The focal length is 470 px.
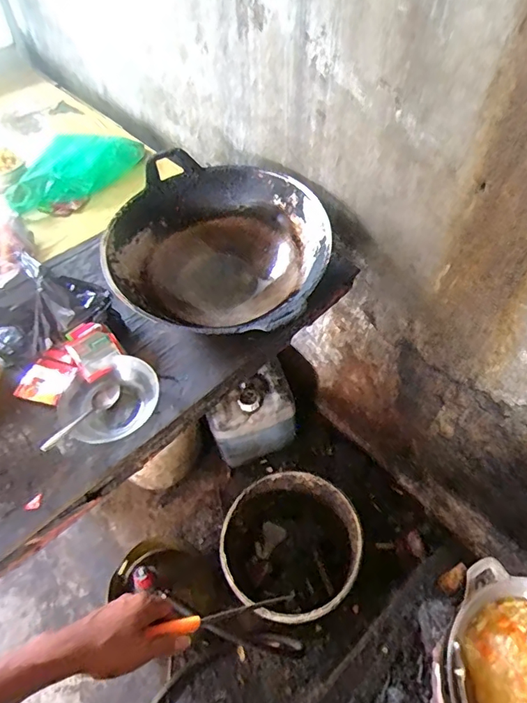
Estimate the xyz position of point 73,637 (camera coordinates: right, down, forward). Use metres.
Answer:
(-0.180, 0.272, 0.482)

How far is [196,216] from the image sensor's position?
40.35 inches

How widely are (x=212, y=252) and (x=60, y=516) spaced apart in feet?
1.909

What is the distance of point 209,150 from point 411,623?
1130 millimetres

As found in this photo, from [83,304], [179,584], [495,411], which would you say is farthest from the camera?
[179,584]

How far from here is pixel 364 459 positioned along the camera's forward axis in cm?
149.6

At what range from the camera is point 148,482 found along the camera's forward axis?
1407 millimetres

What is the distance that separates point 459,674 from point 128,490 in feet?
3.404

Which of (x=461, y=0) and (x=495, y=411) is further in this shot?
(x=495, y=411)

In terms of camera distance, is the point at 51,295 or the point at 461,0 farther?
the point at 51,295

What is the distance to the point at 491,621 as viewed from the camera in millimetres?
723

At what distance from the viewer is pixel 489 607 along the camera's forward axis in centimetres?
73.2

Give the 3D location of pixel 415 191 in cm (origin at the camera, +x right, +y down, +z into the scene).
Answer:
(26.2, -27.6, 78.5)

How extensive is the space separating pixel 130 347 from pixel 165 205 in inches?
13.23

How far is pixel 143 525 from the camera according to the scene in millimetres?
1430

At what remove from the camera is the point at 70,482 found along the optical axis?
753 mm

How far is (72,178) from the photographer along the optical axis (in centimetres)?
118.1

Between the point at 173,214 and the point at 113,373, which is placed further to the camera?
the point at 173,214

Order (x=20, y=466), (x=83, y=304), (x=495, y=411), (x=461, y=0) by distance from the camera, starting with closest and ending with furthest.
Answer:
1. (x=461, y=0)
2. (x=20, y=466)
3. (x=83, y=304)
4. (x=495, y=411)

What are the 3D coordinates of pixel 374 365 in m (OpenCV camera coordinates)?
(0.283, 0.032, 1.182)

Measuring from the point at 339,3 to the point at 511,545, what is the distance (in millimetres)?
1244

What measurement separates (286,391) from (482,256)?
693 mm

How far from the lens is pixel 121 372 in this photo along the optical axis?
848 millimetres
